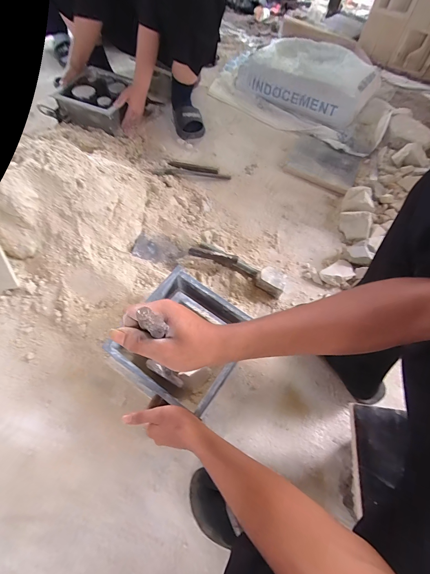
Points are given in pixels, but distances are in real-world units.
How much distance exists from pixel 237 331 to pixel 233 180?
0.754 meters

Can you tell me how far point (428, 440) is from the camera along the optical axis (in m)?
0.379

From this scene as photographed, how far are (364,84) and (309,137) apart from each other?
0.316m

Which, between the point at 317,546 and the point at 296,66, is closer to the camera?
the point at 317,546

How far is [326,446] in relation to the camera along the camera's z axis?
57.5cm

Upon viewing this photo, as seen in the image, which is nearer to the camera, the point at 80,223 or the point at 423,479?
the point at 423,479

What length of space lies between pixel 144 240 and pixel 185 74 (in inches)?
23.01

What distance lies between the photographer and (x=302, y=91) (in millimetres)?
1099

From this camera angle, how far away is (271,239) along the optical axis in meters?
0.833

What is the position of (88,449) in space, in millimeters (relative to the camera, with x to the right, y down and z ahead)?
(-251, 322, 541)

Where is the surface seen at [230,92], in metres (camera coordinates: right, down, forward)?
(0.069, -0.853, 1.201)

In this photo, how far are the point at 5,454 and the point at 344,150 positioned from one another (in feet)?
4.363

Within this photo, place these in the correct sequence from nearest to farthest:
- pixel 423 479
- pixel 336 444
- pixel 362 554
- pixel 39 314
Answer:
pixel 362 554, pixel 423 479, pixel 336 444, pixel 39 314

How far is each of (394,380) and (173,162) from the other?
887 mm

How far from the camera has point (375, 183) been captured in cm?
92.8

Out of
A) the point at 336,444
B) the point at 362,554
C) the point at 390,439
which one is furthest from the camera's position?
the point at 336,444

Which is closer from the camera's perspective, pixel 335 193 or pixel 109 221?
pixel 109 221

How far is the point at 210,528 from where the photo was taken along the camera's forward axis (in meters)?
0.491

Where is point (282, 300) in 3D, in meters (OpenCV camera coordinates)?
(0.181, 0.037, 0.734)

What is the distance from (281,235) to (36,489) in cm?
82.7

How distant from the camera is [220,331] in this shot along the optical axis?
30.8 centimetres

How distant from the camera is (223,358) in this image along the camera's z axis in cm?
30.7

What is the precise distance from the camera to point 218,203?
87.9 centimetres
